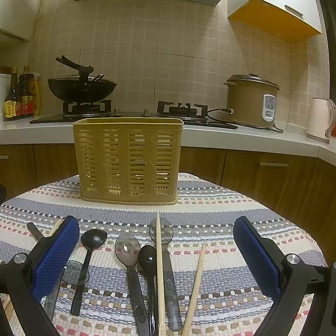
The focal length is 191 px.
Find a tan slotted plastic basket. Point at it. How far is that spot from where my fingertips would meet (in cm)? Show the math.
Where the fingertips would meet: at (159, 219), depth ≈ 12.9 cm
Tan slotted plastic basket: at (127, 158), depth ≈ 30.8 cm
Ahead = object depth - fingertip depth = 30.8 - 12.9 = 17.9 cm
Right of the fingertips ≈ -5.0 cm
Down from the fingertips ≈ -5.1 cm
Total distance = √(ahead² + right² + down²) = √(17.9² + (-5.0)² + (-5.1)²) = 19.3 cm
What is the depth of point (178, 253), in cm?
23.0
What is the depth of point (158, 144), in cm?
30.0
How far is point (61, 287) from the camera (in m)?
0.163
